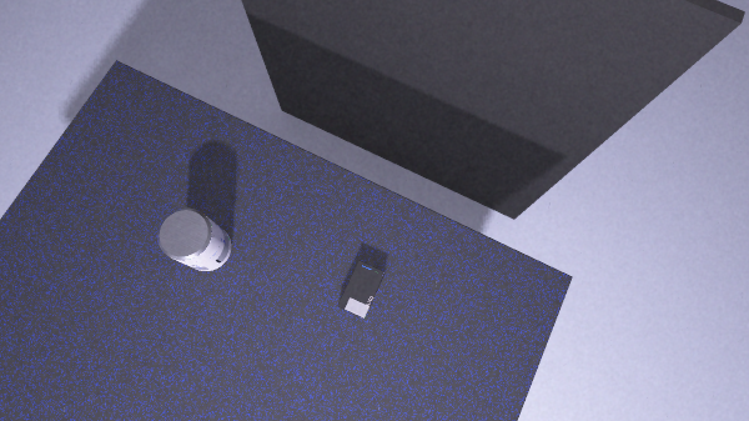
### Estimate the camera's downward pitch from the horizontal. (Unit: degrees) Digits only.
74

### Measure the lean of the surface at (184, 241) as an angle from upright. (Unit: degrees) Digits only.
90

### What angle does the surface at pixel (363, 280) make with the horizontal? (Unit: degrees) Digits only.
0

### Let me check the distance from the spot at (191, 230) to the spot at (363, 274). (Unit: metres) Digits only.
0.26

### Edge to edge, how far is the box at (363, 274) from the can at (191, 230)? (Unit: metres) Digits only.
0.19

